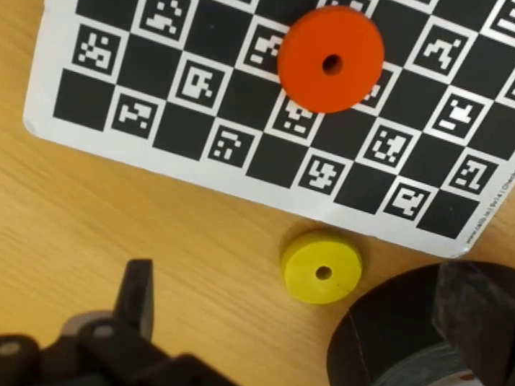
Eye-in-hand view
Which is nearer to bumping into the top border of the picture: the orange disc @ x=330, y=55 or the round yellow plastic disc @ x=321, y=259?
the orange disc
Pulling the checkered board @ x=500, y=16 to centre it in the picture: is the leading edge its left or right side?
left
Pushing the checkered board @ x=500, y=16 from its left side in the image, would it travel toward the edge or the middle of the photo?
the edge
